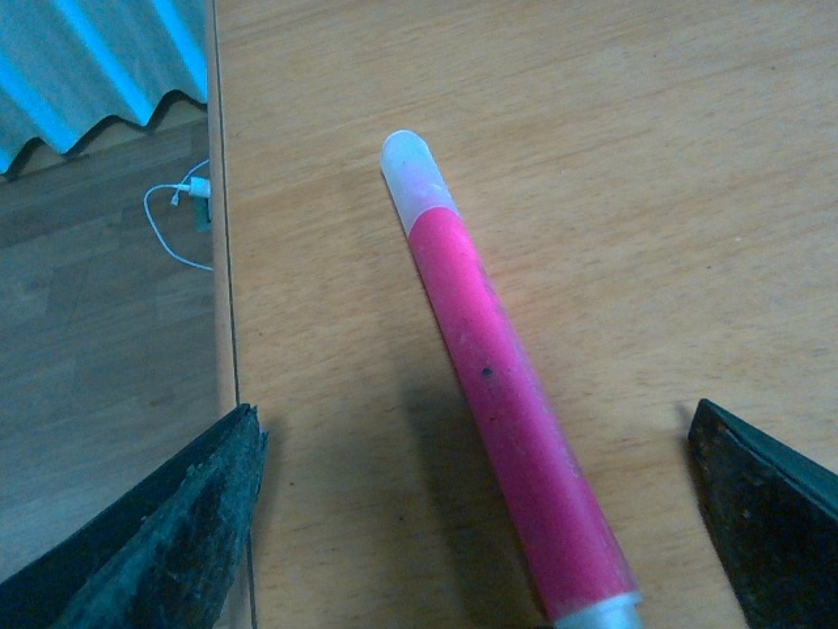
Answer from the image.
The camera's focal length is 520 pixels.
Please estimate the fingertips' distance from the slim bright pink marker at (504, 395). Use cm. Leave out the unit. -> 0.8
